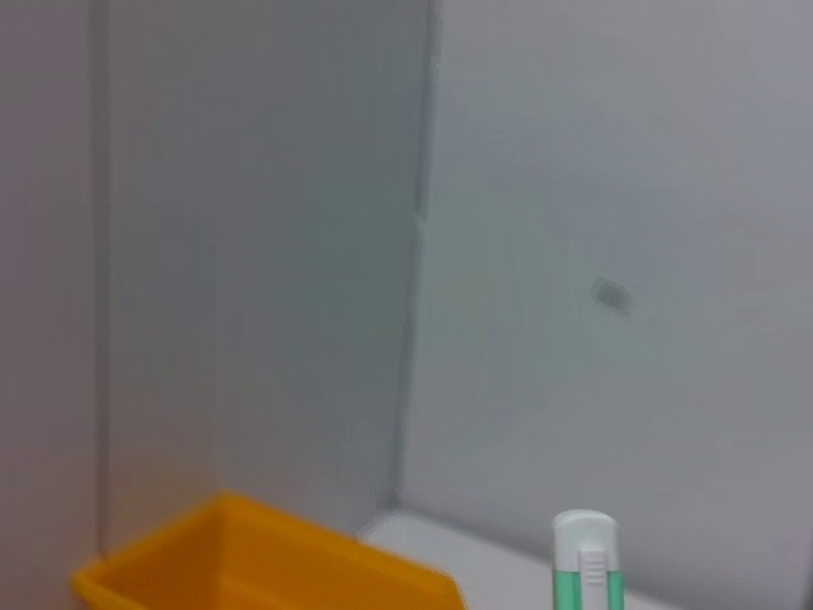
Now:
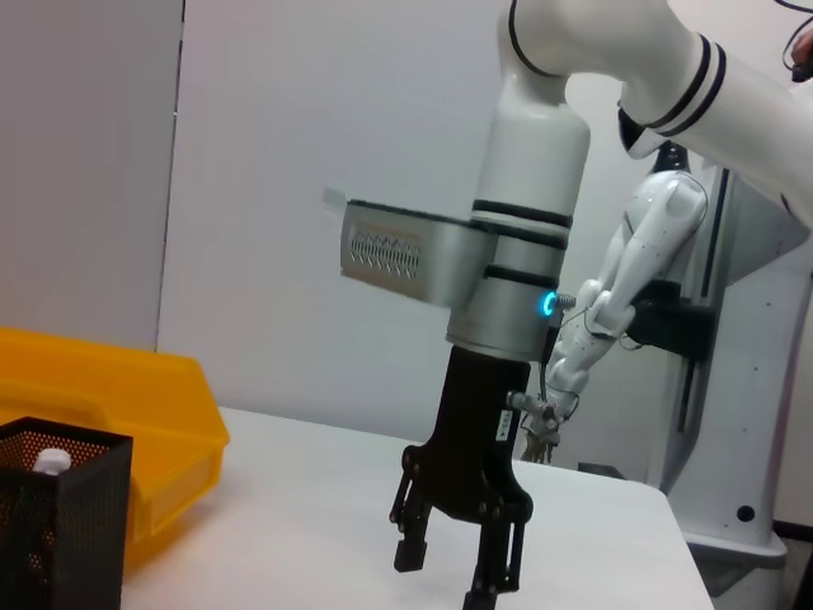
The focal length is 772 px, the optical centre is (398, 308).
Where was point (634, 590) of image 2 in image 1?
out of view
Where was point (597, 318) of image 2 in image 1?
out of view
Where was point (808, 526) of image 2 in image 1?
out of view
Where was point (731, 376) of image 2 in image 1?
out of view
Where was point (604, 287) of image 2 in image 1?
out of view
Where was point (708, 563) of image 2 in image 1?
out of view
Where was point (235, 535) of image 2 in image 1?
out of view
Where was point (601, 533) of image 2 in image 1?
out of view
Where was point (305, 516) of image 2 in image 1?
out of view
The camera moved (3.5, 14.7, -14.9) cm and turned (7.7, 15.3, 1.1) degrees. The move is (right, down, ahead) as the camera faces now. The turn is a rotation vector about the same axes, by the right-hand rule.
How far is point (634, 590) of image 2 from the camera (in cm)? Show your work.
Same point in image 1: out of view, so can't triangulate
Depth ≈ 59.2 cm
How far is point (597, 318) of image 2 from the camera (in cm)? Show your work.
Same point in image 1: out of view, so can't triangulate
Depth ≈ 192.5 cm
